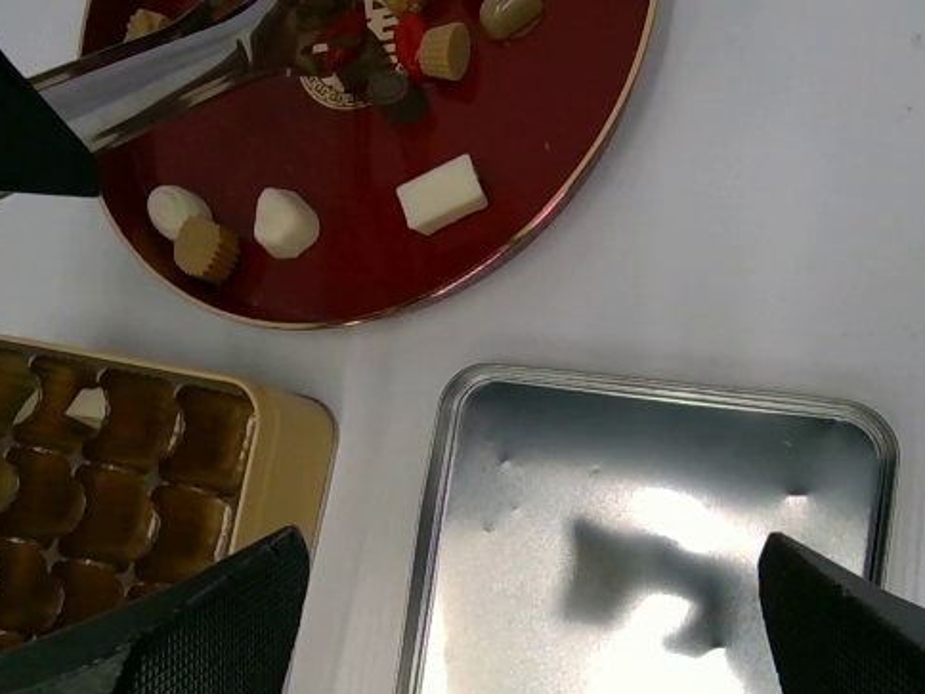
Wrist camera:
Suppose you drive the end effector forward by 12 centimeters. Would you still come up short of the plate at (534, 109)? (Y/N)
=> Y.
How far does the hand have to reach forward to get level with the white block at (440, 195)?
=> About 21.5 centimeters.
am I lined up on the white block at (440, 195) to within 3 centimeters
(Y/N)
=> N.
